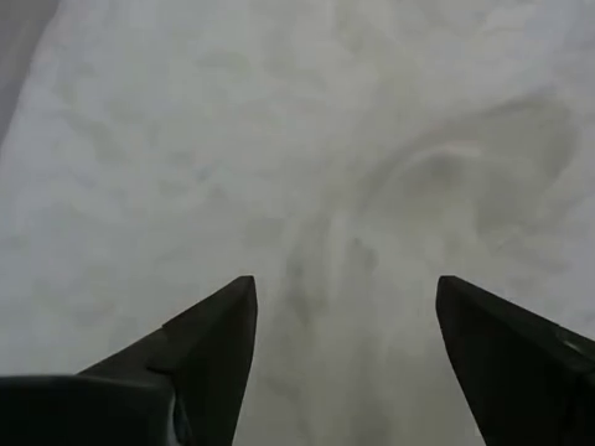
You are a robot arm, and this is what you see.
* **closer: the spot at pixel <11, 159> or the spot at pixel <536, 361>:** the spot at pixel <536, 361>
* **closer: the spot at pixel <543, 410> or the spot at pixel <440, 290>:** the spot at pixel <543, 410>
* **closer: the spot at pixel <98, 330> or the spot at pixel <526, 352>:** the spot at pixel <526, 352>
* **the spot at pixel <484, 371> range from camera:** 8.1 centimetres
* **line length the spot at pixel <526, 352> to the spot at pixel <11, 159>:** 19.6 centimetres
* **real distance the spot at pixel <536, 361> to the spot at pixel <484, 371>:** 1.8 centimetres
